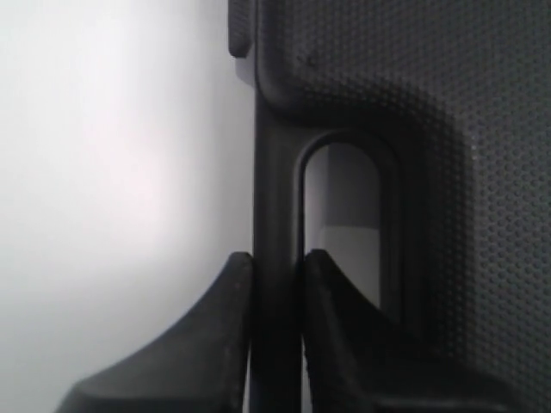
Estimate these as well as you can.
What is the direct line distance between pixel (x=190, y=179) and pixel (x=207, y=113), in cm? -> 2.5cm
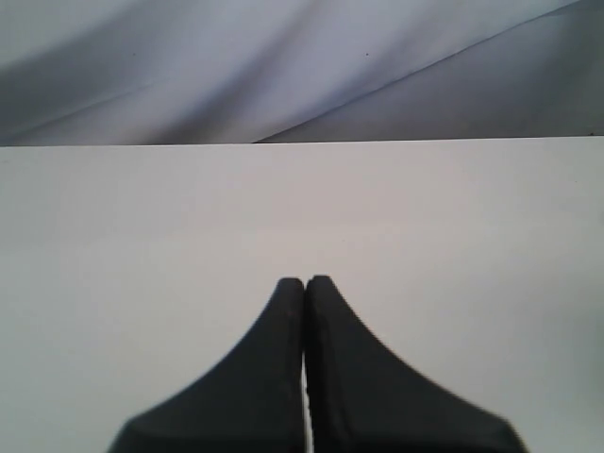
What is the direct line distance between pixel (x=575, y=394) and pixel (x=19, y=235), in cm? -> 52.1cm
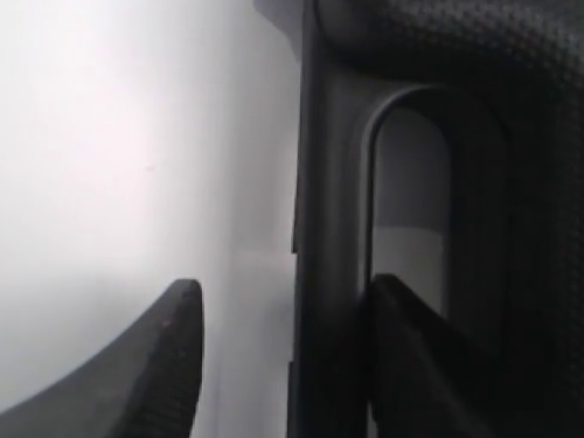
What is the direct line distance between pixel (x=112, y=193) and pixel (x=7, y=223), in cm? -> 2.6cm
